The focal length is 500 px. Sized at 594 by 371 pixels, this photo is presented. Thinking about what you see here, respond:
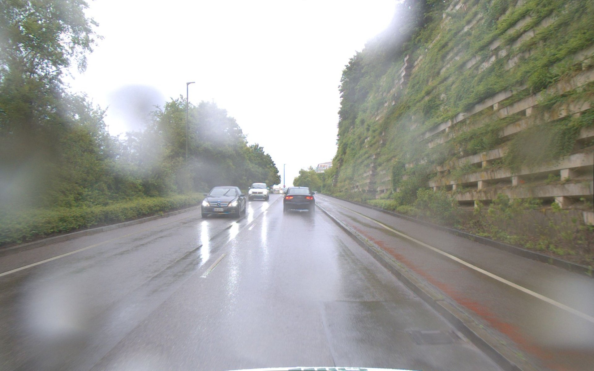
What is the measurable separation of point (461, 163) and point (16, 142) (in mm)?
15089

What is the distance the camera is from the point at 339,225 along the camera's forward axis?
61.6 feet

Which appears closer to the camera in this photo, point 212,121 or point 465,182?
point 465,182

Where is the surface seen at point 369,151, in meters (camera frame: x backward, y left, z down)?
(-43.52, -5.91, -2.62)

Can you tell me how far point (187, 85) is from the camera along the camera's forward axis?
3538cm

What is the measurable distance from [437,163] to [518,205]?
31.4 feet

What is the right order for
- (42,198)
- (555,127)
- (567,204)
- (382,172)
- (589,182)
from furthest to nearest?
(382,172)
(42,198)
(555,127)
(567,204)
(589,182)

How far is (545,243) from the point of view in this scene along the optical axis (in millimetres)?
9869

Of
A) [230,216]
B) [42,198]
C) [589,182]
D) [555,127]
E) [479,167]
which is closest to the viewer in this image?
[589,182]

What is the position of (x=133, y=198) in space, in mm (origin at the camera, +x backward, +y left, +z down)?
(-22083, 7461, 675)

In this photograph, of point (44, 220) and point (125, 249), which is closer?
point (125, 249)

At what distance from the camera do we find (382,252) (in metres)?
10.5

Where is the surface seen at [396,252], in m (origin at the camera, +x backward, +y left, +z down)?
(-10.19, -1.93, 1.35)

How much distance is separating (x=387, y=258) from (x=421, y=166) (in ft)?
42.4

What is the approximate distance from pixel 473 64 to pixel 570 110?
9.00m

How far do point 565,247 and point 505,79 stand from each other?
711cm

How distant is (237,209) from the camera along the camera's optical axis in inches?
930

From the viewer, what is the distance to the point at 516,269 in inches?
327

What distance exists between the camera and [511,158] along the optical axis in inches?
566

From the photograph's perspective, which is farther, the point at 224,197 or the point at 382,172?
the point at 382,172

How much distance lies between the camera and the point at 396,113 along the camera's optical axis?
37558 mm

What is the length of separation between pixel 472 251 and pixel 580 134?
11.3ft

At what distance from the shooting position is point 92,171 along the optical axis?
1881 centimetres
